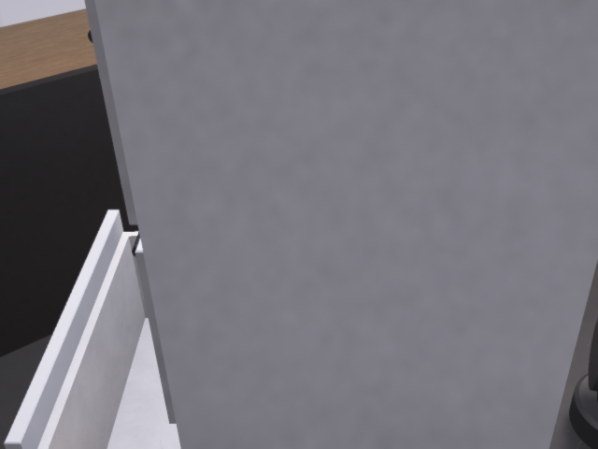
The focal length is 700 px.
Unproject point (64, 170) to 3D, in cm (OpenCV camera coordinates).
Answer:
(-35.0, -8.0, 103.8)

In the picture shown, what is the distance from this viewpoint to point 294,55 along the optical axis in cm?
31.2

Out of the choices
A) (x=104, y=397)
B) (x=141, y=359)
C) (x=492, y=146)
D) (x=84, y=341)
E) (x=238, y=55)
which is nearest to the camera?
(x=238, y=55)

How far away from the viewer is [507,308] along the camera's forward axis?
0.392 metres

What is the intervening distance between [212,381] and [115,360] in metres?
0.306

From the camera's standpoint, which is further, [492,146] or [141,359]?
[141,359]

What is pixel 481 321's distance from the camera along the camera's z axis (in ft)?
1.305

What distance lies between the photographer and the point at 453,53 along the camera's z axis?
1.019 ft

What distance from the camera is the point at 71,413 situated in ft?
1.889

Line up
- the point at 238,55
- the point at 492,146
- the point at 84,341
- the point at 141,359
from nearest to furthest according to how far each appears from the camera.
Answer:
1. the point at 238,55
2. the point at 492,146
3. the point at 84,341
4. the point at 141,359

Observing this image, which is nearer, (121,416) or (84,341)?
(84,341)

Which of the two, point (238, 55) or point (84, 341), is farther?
point (84, 341)

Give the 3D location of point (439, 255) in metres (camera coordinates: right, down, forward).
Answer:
(0.075, 0.017, 0.373)

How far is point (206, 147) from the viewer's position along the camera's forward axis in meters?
0.338

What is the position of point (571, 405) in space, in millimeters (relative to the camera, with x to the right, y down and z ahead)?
(272, 180, 696)

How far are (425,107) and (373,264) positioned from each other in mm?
94

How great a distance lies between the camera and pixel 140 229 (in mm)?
366

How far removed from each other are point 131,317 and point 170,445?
0.157 m

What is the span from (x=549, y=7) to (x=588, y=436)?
50.0 cm

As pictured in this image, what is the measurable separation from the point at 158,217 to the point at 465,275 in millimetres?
168

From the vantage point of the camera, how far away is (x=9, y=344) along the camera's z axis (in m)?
1.110

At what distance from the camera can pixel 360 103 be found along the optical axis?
0.324 meters

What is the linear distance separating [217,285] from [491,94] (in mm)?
176
